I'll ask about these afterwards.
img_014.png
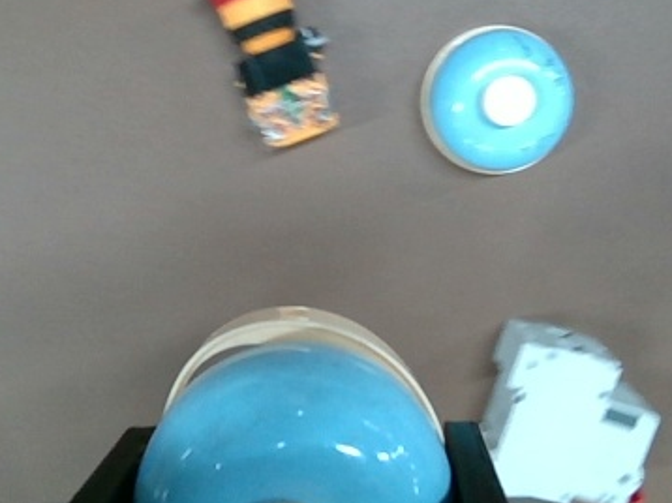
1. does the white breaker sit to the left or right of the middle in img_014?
right
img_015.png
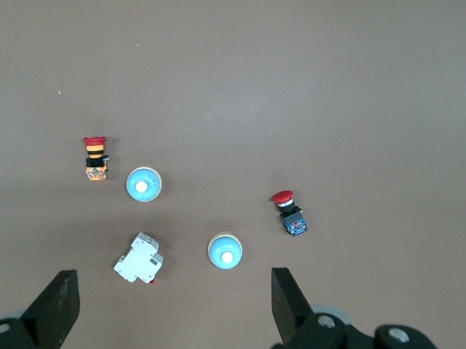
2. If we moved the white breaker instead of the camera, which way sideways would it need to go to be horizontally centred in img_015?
right
